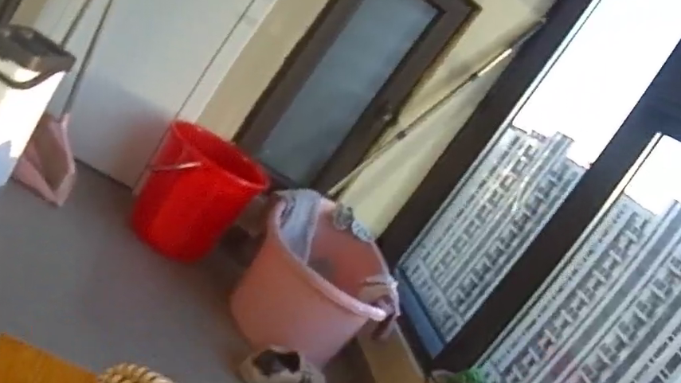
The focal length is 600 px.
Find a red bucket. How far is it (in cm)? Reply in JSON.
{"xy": [199, 180], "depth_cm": 159.9}
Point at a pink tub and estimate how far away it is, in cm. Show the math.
Position in the image: (287, 302)
Edges: (255, 259), (384, 317)
Size in pixels = √((384 - 255)² + (317 - 259)²) = 141 px
Physical size ≈ 38.5 cm
Distance from the camera = focal length · physical size / size in pixels = 600 · 38.5 / 141 = 163.8 cm
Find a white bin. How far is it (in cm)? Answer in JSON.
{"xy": [17, 68], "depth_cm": 115.3}
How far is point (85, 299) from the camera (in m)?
1.275
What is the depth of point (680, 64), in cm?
126.3
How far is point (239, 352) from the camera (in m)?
1.532
